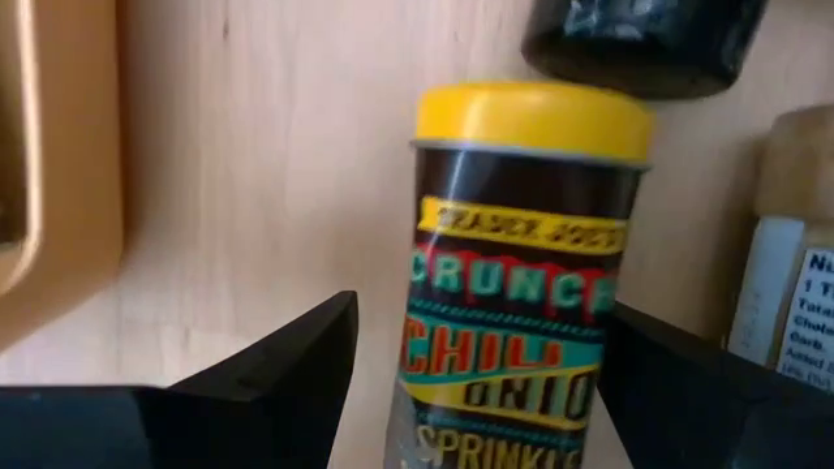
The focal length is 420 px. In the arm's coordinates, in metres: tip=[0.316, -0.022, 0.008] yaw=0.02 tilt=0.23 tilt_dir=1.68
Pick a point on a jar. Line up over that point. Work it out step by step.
Jar: at (482, 378)
Where the gripper would land: (459, 312)
Gap right in the picture ≈ 0.002 m
Gap up in the picture ≈ -0.002 m
Picture right, in the arm's axes = (cos(yaw), sin(yaw)) = (cos(0.02), sin(0.02)) = (1.000, 0.020)
Picture up, in the arm's axes = (-sin(yaw), cos(yaw)) = (-0.020, 1.000)
Move = gap right × picture right + gap up × picture up = 0.002 × (1.000, 0.020) + (-0.002) × (-0.020, 1.000) = (0.002, -0.002) m
Goal = tip + move = (0.316, -0.022) + (0.002, -0.002) = (0.318, -0.024) m
Distance to move = √(0.002² + (-0.002)²) = 0.003 m
Already lined up (within 0.02 m)? 0.003 < 0.02, so yes
